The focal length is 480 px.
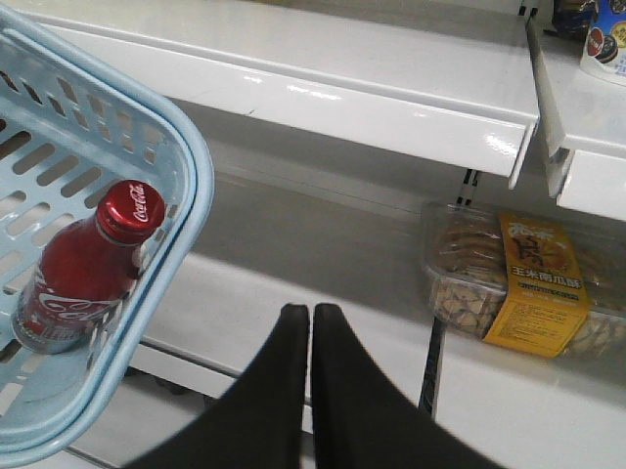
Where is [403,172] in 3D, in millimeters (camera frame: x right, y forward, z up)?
(125, 670, 66)

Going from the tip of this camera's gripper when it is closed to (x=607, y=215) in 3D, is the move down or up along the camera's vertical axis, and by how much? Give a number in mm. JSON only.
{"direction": "up", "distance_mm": 32}

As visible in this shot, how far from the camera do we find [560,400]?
0.465 meters

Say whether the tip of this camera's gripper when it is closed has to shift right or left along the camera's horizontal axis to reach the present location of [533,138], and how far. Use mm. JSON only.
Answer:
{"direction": "right", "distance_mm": 124}

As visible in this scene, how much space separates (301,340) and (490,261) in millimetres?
445

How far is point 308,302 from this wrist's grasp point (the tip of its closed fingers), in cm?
43.8

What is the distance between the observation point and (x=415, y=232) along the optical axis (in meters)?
0.685

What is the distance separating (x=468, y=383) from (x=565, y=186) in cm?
29.6

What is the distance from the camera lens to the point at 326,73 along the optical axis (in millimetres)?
287

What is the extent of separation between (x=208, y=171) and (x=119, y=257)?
5.9cm

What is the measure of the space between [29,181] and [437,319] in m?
0.423

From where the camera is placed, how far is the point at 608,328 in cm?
45.9

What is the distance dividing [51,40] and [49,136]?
0.407 feet

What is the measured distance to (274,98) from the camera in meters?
0.292

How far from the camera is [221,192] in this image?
740 mm

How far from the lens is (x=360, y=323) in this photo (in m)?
0.532

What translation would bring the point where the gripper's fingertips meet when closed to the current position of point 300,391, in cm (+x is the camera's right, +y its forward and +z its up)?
(-0.2, -4.1, 0.2)

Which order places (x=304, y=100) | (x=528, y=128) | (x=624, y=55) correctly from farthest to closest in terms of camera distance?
(x=624, y=55) > (x=304, y=100) > (x=528, y=128)

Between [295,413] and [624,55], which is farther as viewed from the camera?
[624,55]

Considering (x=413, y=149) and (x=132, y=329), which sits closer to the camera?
(x=132, y=329)

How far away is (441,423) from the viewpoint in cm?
43.3

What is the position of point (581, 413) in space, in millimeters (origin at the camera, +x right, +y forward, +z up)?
(249, 454, -181)

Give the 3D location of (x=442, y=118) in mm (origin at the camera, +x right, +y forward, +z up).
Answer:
(71, 265, 56)

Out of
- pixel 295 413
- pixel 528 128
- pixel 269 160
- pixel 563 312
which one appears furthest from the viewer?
pixel 269 160

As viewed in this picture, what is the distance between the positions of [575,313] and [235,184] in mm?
496

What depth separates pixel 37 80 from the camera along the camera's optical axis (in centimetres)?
31.9

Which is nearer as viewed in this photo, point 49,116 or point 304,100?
point 304,100
